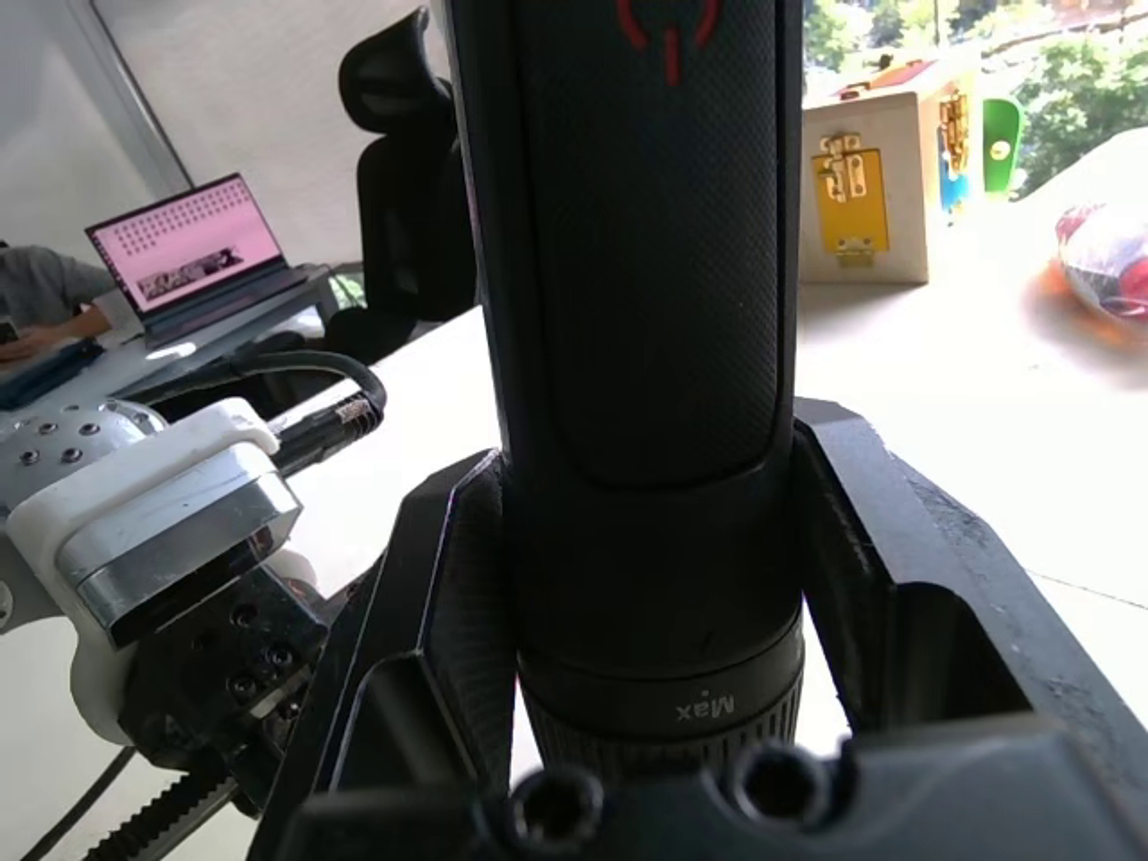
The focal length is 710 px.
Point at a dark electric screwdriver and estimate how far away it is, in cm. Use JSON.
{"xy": [632, 126], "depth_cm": 6.0}
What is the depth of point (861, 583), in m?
0.062
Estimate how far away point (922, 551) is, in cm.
6.1
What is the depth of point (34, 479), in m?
0.198
